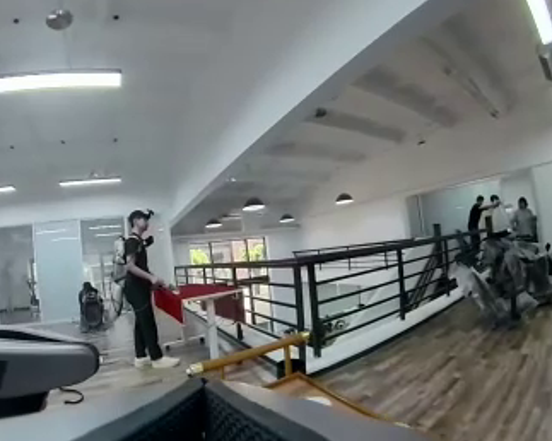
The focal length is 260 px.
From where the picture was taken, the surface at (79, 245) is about 4.6 meters away.
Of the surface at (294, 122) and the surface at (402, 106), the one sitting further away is the surface at (402, 106).
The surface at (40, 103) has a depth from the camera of 2.7 meters.
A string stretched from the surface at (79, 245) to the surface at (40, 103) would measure 3.2 meters.
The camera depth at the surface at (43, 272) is 4.0 meters.
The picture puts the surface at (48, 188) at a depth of 4.4 meters.
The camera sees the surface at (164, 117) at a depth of 4.1 meters.
